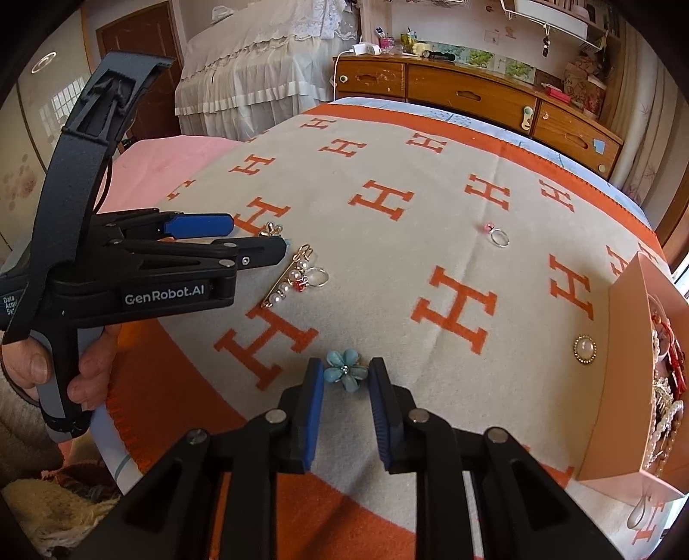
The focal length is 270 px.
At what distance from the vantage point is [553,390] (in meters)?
0.11

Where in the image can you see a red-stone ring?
[316,278]

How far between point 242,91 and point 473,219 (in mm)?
1508

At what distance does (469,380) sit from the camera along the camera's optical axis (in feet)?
0.40

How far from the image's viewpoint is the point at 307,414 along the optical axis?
81 millimetres

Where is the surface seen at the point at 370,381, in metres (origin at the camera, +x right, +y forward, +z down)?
(0.011, 0.115, 0.038)

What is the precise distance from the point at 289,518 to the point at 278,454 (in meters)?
0.06

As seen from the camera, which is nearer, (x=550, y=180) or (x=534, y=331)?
(x=534, y=331)

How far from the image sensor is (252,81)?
0.96 metres

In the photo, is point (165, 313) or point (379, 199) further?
point (379, 199)

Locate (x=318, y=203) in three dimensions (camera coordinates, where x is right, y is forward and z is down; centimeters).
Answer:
(-2.3, 21.2, -7.9)

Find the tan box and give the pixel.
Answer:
(624,379)

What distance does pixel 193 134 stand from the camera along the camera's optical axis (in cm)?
153.7

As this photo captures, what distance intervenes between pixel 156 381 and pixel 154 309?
0.275 ft

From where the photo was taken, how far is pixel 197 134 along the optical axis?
151.3 cm

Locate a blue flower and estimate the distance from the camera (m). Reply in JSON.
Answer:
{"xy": [343, 370], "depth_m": 0.125}

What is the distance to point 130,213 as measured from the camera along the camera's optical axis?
137 millimetres

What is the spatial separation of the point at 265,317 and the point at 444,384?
0.11 m

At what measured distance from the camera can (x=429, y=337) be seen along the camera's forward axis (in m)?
0.14

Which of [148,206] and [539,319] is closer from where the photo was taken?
[539,319]
